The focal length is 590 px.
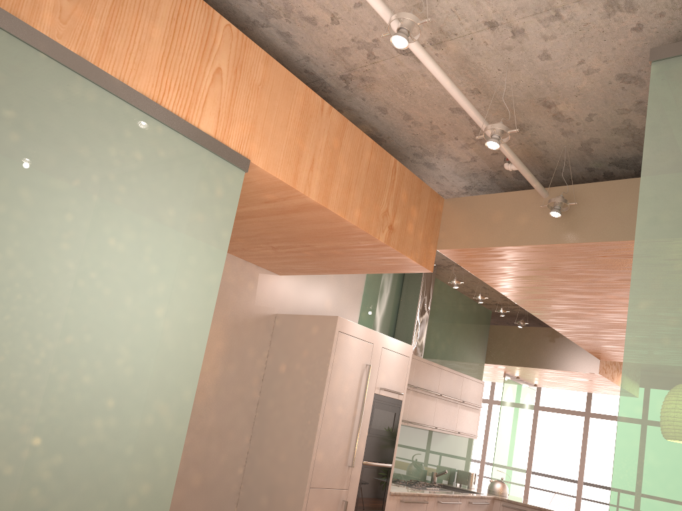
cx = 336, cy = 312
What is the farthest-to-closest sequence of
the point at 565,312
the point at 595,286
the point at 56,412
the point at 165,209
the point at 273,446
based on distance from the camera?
the point at 565,312
the point at 273,446
the point at 595,286
the point at 165,209
the point at 56,412

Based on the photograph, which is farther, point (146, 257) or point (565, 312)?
point (565, 312)

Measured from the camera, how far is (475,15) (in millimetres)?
2739

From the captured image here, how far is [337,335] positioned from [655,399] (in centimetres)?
284

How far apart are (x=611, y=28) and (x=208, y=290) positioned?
2190mm

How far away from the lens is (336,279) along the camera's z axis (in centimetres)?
589

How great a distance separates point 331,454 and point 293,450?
0.31 meters

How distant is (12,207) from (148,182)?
57 centimetres

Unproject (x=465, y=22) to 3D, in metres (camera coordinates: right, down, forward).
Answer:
(0.62, -1.38, 2.80)

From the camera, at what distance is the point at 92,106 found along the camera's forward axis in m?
2.29

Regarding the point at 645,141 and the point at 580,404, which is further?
the point at 580,404

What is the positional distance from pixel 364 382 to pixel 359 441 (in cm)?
51

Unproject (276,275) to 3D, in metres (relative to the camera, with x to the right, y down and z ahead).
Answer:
(-0.54, -0.33, 5.25)

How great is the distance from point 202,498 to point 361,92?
3.27 meters

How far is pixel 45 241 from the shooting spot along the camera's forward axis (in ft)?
7.10

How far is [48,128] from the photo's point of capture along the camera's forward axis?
2.16 m

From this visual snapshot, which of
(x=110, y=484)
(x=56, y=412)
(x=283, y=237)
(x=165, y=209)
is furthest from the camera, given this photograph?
(x=283, y=237)

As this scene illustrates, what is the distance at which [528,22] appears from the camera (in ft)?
8.93

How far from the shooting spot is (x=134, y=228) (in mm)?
2436

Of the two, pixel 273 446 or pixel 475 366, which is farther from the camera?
pixel 475 366

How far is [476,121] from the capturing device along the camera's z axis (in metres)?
3.11

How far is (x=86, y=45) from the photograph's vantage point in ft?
7.42

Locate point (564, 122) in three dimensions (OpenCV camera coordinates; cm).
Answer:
(135, -112, 347)
